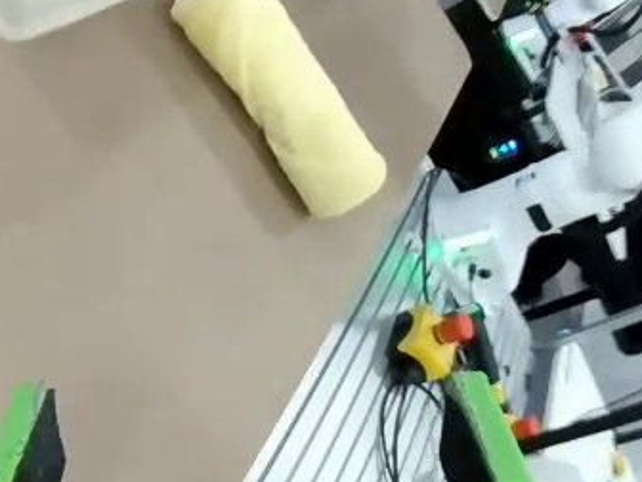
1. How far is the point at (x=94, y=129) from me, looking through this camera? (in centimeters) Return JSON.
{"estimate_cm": 44.5}
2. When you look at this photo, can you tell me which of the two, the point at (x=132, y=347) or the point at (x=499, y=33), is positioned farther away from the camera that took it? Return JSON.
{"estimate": "point at (x=499, y=33)"}
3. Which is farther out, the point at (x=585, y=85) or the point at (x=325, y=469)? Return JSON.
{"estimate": "point at (x=585, y=85)"}
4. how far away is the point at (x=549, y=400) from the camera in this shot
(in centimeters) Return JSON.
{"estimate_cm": 121.1}
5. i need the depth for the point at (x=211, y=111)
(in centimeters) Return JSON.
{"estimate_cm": 55.1}
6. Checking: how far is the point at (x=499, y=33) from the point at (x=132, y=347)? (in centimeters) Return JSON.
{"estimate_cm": 179.7}
